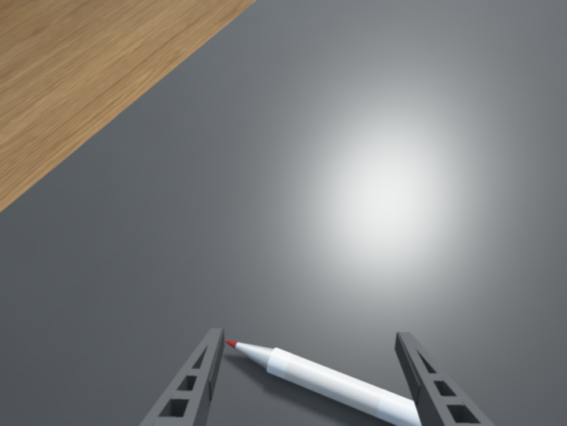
please estimate depth for point column 376, row 393
(Unit: cm) Round it.
19

Work out how far the marker near column 333, row 384 is from the camera's viewpoint. (Unit: cm) Round it.
19

Along the viewing direction, how far away is point column 135, row 322? (Unit: cm) Round it.
23

Camera-to-point column 527, row 360 range? (Unit: cm) Round it.
20

What's farther from the viewpoint: point column 46, row 95 or point column 477, row 76?
point column 46, row 95

How distant is point column 135, row 322 from point column 550, row 38? (Unit: cm) Round it.
40

What's the depth of point column 550, row 38 in this frame? (Unit: cm) Round it.
35

Distance of point column 376, row 393 relative to the marker near column 333, row 384? (Unit: cm) Round it.
2

